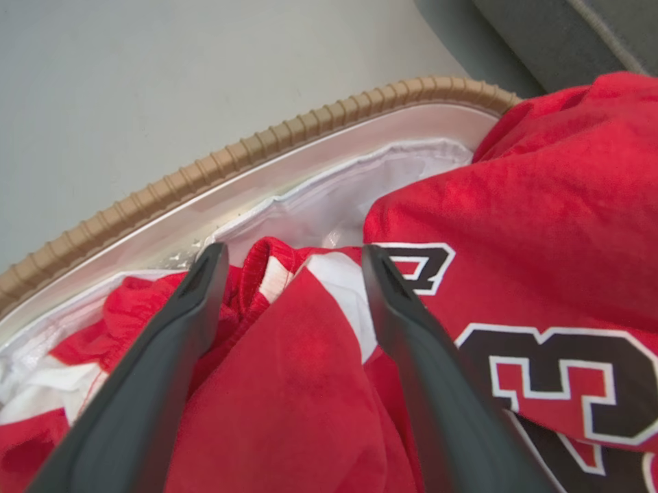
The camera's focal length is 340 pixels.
Of the pair the spot at (x=376, y=148) and the spot at (x=310, y=64), the one farther out is the spot at (x=310, y=64).
The camera is separated from the spot at (x=584, y=250) by 0.129 m.
The camera sees the spot at (x=33, y=350) at a depth of 0.117 m.
In the real scene, the spot at (x=310, y=64) and the spot at (x=85, y=192) are separated by 0.251 m, point to point.
